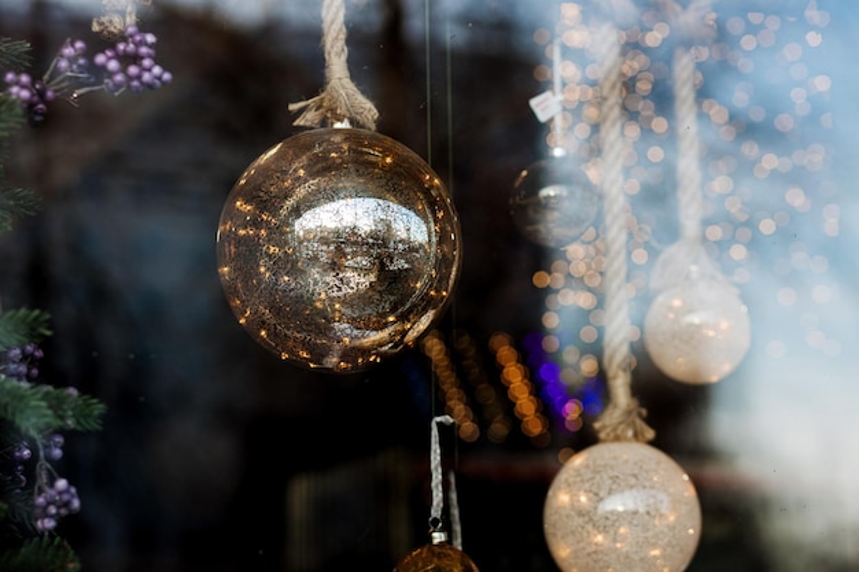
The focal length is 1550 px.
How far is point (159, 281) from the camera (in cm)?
155.2
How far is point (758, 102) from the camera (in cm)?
161.9
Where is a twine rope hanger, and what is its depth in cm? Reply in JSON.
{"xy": [615, 254], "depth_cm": 130.7}
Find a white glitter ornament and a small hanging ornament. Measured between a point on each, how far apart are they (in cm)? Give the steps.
White glitter ornament: at (697, 329), depth ~ 130.0 cm
Small hanging ornament: at (553, 184), depth ~ 132.4 cm
Offset in the image plane ~ 17.1 cm
Depth offset = 132.4 - 130.0 = 2.4 cm
Distance = sqrt(offset in the image plane**2 + depth offset**2) = sqrt(17.1**2 + 2.4**2) = 17.3 cm
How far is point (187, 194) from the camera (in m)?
1.573
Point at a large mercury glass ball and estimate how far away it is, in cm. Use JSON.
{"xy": [338, 248], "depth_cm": 95.2}
